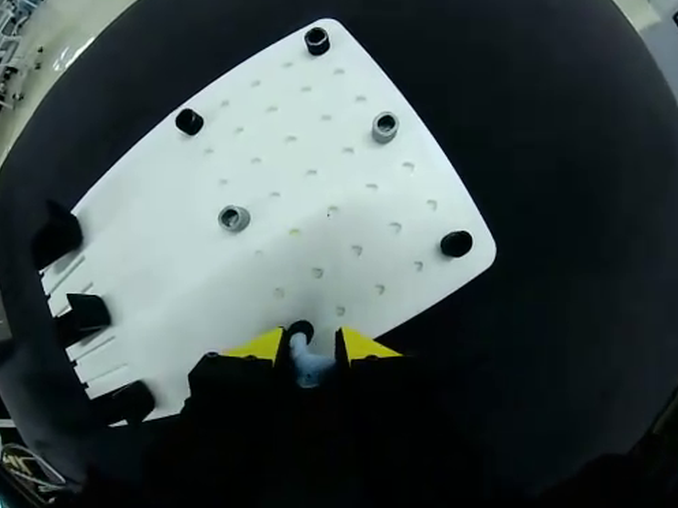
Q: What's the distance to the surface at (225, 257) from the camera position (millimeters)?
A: About 133 millimeters.
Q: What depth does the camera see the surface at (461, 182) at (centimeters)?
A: About 12.7 centimeters.
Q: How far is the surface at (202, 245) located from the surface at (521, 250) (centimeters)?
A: That's roughly 16.1 centimeters.
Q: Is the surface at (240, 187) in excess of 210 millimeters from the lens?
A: no
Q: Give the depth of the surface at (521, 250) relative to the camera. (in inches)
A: It's about 5.0 inches away.
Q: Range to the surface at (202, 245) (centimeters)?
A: Roughly 13.3 centimeters.
